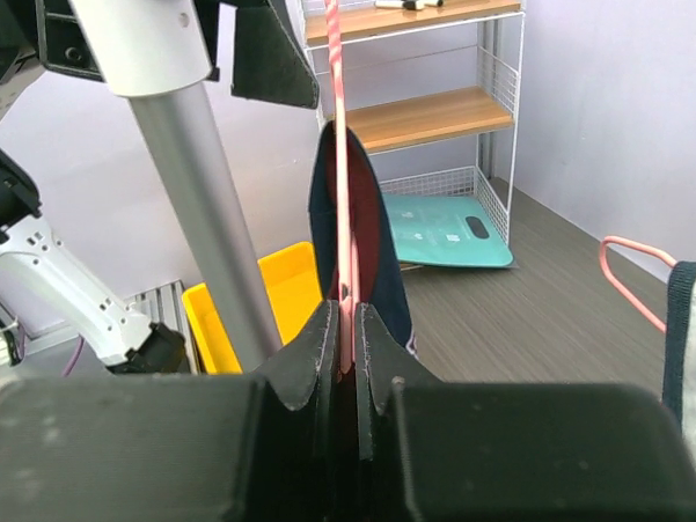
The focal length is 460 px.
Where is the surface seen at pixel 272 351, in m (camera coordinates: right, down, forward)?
(-0.031, 0.037, 0.186)

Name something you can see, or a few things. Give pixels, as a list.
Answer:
- pink hanger [342,178]

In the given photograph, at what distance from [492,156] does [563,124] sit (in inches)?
8.58

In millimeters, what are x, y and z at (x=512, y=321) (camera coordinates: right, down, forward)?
(258, 94, 705)

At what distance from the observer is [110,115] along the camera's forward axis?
72.6 centimetres

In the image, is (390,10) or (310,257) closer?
(390,10)

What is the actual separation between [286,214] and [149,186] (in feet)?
0.859

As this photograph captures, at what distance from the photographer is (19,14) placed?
0.289m

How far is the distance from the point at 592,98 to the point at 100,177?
32.90 inches

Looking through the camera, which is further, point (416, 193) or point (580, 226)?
point (416, 193)

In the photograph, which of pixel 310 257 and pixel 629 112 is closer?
pixel 629 112

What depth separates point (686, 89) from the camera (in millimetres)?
595

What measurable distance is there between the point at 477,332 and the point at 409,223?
257 mm

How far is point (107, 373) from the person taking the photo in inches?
28.45

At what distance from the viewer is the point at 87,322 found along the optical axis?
0.535m

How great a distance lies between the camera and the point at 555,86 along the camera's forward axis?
31.56 inches

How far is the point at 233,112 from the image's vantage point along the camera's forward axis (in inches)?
31.17

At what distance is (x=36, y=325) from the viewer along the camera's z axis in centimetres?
83.7
